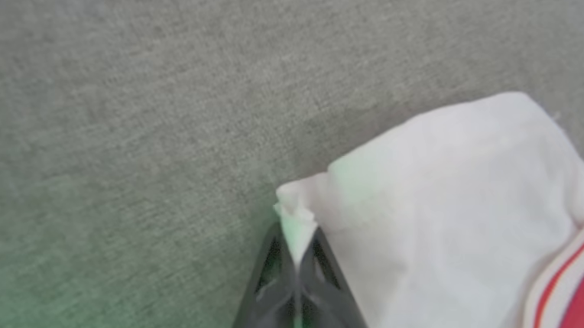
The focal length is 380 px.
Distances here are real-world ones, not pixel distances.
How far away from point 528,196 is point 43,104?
0.162 m

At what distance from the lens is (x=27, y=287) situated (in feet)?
0.300

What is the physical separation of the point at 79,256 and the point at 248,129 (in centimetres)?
5.7

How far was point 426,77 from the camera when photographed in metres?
0.146

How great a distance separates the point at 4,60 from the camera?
0.328 ft

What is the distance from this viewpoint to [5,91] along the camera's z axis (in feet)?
0.323

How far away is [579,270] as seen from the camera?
0.474 feet

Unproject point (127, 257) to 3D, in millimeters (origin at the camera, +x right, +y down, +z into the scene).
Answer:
(-43, 24, 100)

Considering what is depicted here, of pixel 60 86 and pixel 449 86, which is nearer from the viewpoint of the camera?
pixel 60 86

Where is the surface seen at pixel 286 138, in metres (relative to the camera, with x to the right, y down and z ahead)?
(-0.002, -0.008, 0.121)

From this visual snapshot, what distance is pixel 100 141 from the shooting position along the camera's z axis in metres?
0.103

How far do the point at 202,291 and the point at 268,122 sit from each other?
0.177ft

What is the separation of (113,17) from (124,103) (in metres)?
0.026

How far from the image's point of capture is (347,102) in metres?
0.131

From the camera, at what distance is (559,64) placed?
0.177 metres

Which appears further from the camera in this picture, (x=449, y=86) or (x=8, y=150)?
(x=449, y=86)

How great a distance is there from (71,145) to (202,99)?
0.038m

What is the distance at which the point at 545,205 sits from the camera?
0.467ft

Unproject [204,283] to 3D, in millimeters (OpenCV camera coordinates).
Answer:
(-24, 33, 105)

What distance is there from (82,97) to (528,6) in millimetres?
193

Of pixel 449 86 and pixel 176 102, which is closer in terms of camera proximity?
pixel 176 102
